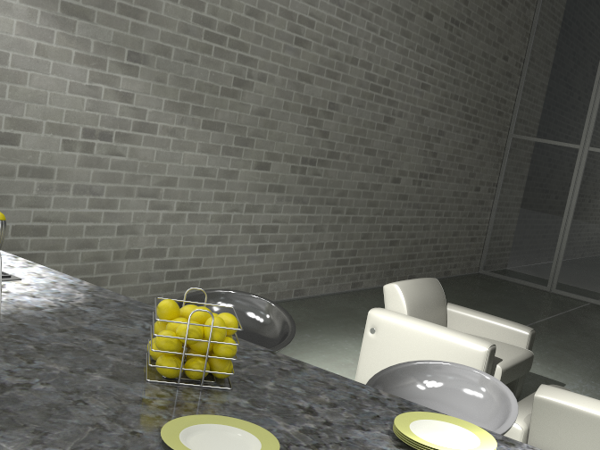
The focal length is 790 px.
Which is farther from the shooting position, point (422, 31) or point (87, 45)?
point (422, 31)

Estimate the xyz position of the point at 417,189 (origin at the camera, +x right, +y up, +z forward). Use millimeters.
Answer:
(1347, 404, 9047)

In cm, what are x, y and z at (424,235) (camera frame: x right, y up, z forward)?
(150, -12, 949)

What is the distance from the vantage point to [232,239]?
6414 mm

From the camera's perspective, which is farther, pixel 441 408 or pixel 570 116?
pixel 570 116

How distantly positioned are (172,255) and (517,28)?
21.7 feet

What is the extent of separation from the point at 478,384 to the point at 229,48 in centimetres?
404

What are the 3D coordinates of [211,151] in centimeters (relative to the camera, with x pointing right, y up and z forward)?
(-66, 55, 597)

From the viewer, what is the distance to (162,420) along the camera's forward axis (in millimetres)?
1508

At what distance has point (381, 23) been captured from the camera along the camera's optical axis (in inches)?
299

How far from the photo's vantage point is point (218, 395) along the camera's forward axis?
169 centimetres

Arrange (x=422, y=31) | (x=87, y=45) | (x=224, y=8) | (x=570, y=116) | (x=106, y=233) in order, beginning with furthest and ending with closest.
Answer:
1. (x=570, y=116)
2. (x=422, y=31)
3. (x=224, y=8)
4. (x=106, y=233)
5. (x=87, y=45)

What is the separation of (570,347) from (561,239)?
3499 mm

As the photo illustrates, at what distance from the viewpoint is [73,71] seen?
4.81m

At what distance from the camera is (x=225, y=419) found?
153 centimetres

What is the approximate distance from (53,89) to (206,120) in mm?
1370

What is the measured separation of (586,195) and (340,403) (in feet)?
31.2

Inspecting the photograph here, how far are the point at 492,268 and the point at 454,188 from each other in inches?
73.3

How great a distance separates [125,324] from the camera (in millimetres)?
2106

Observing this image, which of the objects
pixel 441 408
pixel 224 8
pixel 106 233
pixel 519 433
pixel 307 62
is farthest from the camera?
pixel 307 62

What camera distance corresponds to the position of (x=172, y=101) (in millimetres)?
5532

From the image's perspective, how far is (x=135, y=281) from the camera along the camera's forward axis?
560 centimetres
